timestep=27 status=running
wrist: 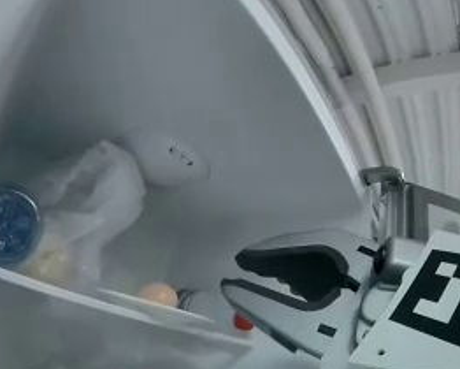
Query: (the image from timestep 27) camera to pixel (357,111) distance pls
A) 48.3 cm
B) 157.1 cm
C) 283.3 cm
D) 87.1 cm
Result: B
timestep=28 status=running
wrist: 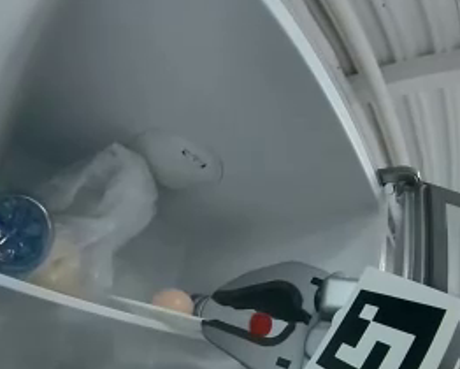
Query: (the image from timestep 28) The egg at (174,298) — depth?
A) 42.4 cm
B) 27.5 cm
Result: B
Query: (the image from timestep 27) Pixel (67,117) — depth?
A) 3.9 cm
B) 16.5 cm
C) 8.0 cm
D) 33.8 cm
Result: D
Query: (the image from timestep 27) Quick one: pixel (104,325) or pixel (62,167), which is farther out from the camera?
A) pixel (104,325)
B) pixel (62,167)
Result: A
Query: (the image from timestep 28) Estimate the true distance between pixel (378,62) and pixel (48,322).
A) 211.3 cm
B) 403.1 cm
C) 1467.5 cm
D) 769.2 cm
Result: A
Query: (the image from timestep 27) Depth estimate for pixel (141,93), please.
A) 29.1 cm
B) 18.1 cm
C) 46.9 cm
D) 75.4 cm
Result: A
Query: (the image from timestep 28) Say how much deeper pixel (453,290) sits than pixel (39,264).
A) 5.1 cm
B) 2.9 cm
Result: A
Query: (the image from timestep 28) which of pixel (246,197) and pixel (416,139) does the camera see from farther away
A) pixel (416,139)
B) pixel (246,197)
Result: A
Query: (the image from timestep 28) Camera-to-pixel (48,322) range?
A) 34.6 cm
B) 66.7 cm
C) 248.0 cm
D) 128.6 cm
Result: A
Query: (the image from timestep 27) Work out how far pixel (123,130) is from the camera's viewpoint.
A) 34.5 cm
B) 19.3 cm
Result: A
